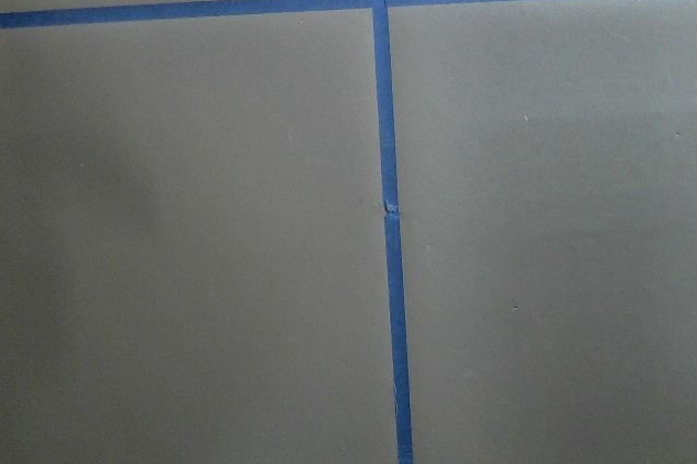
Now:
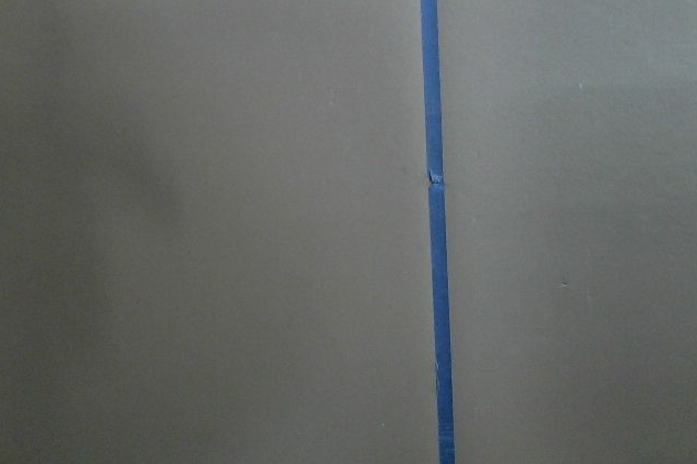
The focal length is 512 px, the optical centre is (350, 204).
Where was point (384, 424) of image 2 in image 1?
[345, 448]
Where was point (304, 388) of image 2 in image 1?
[266, 414]
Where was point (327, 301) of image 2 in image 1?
[288, 328]
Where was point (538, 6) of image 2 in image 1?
[485, 44]
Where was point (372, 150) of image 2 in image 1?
[330, 181]
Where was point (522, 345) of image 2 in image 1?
[476, 368]
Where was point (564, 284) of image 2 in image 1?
[515, 307]
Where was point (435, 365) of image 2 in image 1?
[393, 389]
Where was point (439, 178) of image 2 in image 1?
[395, 208]
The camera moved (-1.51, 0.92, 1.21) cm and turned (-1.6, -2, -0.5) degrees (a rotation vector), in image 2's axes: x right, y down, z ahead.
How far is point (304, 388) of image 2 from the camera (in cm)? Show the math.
In image 1: (266, 414)
Lens distortion: small
Without the rotation = (266, 414) rotated by (1.6, 2, 0.5) degrees = (283, 396)
Parallax in x = 283 − 304 = -21 px
Pixels from centre = 283 − 350 = -67 px
Depth = (focal length × move right − pixels from centre × move ahead) ÷ parallax = (512 × (-1.51) − (-67) × 1.21) ÷ (-21) = (-773.12 − (-81.07)) ÷ (-21) = -692.05 ÷ (-21) = 33.0 cm
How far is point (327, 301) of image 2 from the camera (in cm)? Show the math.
In image 1: (288, 328)
Lens distortion: small
Without the rotation = (288, 328) rotated by (1.6, 2, 0.5) degrees = (305, 312)
Parallax in x = 305 − 327 = -22 px
Pixels from centre = 305 − 350 = -45 px
Depth = (focal length × move right − pixels from centre × move ahead) ÷ parallax = (512 × (-1.51) − (-45) × 1.21) ÷ (-22) = (-773.12 − (-54.45)) ÷ (-22) = -718.67 ÷ (-22) = 32.7 cm
